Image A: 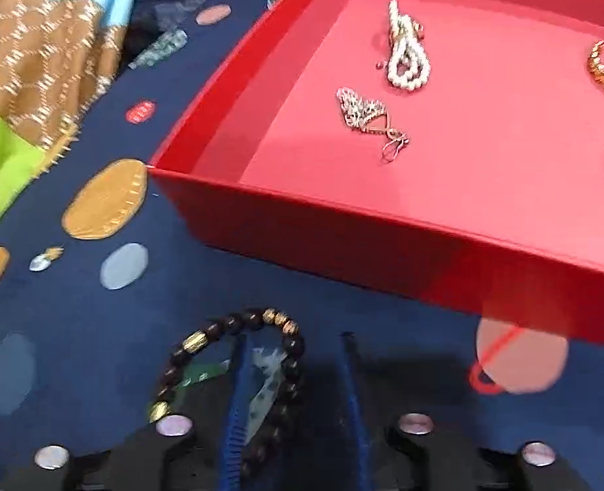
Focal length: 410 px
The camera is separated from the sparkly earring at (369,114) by 18.7 centimeters.
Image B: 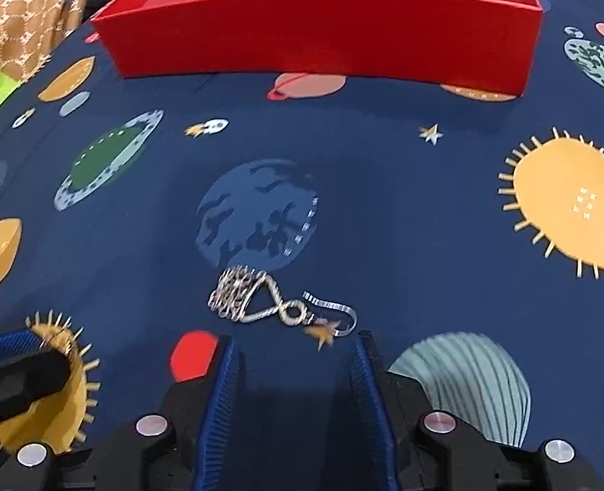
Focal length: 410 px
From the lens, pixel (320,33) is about 17.4 centimeters away.
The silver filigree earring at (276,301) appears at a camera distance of 13.9 centimeters.
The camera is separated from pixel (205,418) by 8.2 centimeters.
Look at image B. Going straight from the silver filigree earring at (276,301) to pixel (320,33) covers 12.6 centimeters.
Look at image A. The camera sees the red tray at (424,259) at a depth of 11.0 centimeters.
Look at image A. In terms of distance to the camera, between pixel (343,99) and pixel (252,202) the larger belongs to pixel (343,99).
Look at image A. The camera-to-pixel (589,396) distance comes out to 10.6 centimeters.
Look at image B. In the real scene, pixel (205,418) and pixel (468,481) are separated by 5.6 centimeters, point to point.
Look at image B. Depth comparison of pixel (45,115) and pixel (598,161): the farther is pixel (45,115).
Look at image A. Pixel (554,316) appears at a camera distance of 11.0 centimeters.
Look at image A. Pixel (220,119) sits 15.7 centimeters from the camera.
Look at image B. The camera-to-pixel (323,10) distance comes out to 16.2 centimeters.
